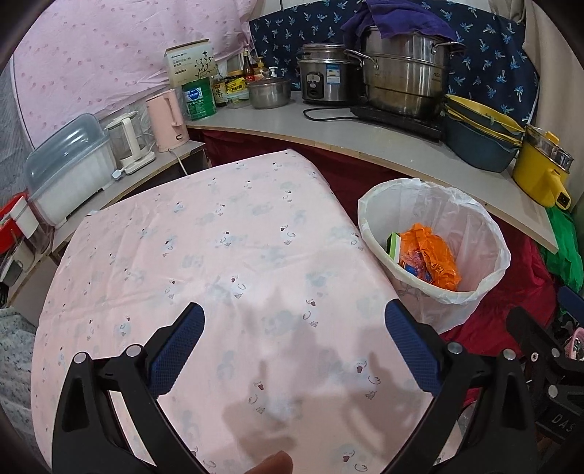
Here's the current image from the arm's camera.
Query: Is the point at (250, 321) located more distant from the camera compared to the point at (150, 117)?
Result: No.
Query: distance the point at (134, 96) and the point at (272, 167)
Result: 846 millimetres.
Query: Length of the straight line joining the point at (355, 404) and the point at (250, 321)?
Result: 139 millimetres.
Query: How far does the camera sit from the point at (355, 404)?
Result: 155 millimetres.
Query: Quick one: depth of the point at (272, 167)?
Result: 459 millimetres.
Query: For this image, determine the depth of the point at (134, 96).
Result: 665 millimetres.
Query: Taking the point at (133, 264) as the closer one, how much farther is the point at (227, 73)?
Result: 709 millimetres.
